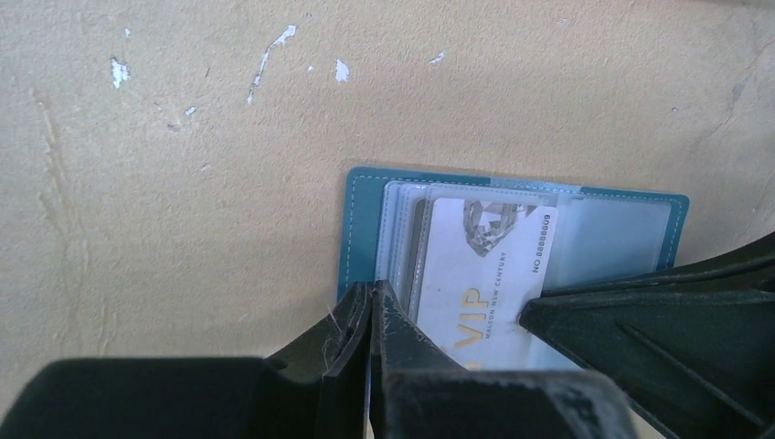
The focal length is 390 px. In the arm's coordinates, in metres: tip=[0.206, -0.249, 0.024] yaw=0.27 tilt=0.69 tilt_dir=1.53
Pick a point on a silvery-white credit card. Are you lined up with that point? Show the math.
Silvery-white credit card: pixel (483, 269)
Where the gripper would land if lowered vertically: (366, 279)
Error right in the picture ≈ 0.047 m
Error up in the picture ≈ 0.004 m
Picture right, in the arm's axes = (cos(yaw), sin(yaw)) = (cos(0.27), sin(0.27)) = (0.964, 0.267)
Picture up, in the arm's axes = (-sin(yaw), cos(yaw)) = (-0.267, 0.964)
Move = error right · picture right + error up · picture up = 0.047 · (0.964, 0.267) + 0.004 · (-0.267, 0.964) = (0.044, 0.016) m
New position = tip + move = (0.206, -0.249) + (0.044, 0.016) = (0.250, -0.233) m
Length of the move = √(0.044² + 0.016²) = 0.047 m
Lined up (within 0.02 m)? 0.047 ≥ 0.02, so no
